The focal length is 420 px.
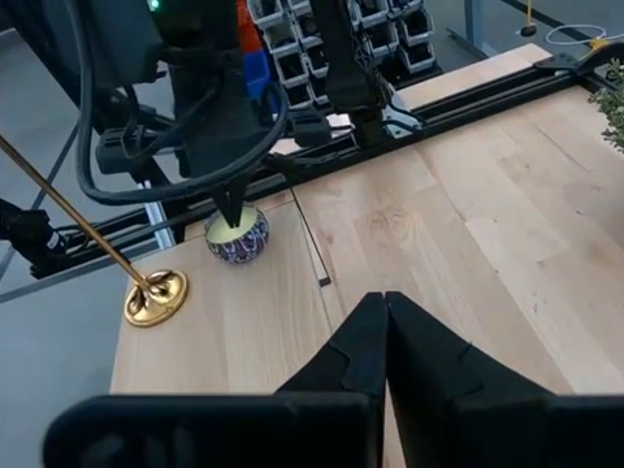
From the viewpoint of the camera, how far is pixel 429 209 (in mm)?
595

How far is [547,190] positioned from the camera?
1.805 ft

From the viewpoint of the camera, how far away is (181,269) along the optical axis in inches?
17.58

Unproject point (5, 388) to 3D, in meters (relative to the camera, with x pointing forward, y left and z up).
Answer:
(1.742, 1.211, -0.612)

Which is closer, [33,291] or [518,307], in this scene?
[518,307]

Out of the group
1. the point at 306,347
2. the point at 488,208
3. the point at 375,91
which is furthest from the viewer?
the point at 375,91

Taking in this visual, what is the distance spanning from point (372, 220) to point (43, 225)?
1.793 ft

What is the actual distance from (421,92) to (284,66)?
155.2cm

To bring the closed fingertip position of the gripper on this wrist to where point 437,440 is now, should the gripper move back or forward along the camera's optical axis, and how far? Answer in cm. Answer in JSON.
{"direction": "back", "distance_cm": 4.6}

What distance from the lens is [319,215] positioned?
66.1cm

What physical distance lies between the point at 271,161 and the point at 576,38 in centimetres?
245.4

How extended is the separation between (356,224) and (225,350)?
31.8 centimetres

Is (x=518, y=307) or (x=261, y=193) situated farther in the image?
(x=261, y=193)

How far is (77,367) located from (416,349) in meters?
1.946

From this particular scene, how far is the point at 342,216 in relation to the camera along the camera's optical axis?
64.5cm

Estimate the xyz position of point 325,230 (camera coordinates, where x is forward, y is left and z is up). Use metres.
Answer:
(0.634, -0.022, 0.005)

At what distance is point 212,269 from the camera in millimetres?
432

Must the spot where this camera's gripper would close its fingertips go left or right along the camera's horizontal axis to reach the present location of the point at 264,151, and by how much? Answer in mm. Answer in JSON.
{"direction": "left", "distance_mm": 51}

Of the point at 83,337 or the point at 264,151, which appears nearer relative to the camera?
the point at 264,151

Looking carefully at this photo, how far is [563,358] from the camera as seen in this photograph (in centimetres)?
40.0

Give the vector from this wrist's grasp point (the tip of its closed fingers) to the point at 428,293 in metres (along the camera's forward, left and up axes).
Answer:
(0.393, -0.123, -0.053)

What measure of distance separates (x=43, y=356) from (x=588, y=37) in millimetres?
3155

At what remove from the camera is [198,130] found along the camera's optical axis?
305 mm

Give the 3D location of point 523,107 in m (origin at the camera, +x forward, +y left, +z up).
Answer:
(0.688, -0.359, 0.215)

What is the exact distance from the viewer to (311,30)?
2097 mm

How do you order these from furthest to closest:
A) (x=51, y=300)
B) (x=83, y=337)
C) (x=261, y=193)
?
(x=51, y=300) > (x=83, y=337) > (x=261, y=193)

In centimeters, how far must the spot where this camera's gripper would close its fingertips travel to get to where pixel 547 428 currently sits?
7.5
